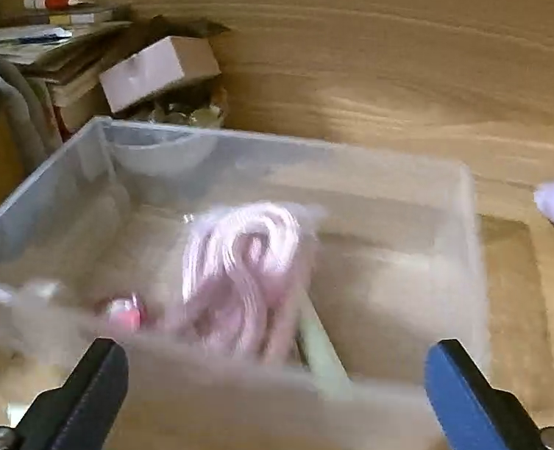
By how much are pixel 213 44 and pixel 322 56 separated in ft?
0.308

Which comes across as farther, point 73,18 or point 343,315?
point 73,18

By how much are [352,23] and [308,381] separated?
27.3cm

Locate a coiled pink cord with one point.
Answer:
[243, 272]

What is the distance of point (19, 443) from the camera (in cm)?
6.6

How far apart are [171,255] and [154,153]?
0.074m

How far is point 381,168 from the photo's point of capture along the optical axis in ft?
0.885

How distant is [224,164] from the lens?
300mm

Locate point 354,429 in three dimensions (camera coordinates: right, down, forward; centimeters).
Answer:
(3.4, 8.8, 18.0)

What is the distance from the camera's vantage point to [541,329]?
0.818 feet

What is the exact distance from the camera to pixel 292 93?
1.225 ft

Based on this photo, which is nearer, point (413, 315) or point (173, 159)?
point (413, 315)

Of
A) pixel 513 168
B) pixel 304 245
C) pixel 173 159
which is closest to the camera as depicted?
pixel 304 245

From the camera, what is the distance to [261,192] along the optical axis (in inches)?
12.06

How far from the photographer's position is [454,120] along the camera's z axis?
13.64 inches

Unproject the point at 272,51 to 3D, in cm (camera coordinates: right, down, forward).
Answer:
(-0.4, -14.3, 35.5)

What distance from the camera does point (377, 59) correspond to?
33.5 centimetres

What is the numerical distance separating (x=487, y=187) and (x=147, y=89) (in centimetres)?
28.9

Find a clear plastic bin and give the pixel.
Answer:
(467, 257)
